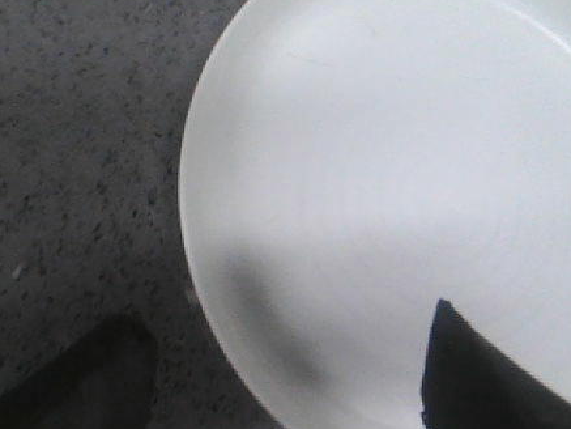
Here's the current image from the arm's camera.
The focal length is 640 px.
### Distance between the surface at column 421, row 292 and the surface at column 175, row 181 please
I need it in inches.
roughly 3.6 inches

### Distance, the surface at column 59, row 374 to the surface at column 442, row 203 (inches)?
roughly 6.6 inches

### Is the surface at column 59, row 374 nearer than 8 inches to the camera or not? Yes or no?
yes

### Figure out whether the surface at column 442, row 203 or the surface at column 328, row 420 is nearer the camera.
the surface at column 328, row 420

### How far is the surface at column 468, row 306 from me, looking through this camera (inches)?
roughly 8.9 inches

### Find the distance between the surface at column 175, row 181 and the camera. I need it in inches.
roughly 8.4 inches

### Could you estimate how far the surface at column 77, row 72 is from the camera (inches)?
roughly 8.4 inches

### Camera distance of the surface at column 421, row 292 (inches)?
roughly 8.8 inches

